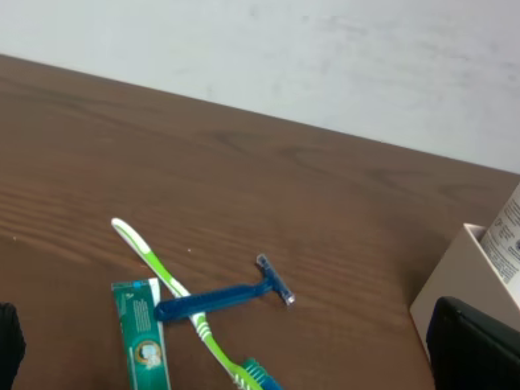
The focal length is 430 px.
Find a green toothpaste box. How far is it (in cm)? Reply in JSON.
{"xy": [136, 295], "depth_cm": 29.1}
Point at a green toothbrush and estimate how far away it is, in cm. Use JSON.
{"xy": [248, 374], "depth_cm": 26.0}
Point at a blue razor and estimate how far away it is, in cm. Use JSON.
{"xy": [177, 308], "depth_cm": 28.5}
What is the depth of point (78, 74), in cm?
61.7
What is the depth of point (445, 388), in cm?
8.8
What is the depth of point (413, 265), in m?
0.395
